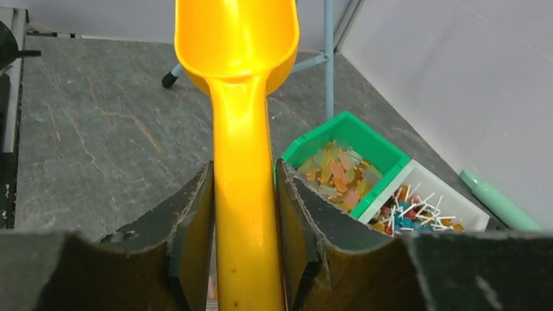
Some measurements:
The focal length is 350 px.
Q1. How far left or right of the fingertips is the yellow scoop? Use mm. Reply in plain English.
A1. The lateral move that lines the hand up with the yellow scoop is 6 mm to the left.

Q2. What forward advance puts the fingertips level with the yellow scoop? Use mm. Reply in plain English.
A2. In the pointing direction, the distance still to close between the jaws and the yellow scoop is 75 mm.

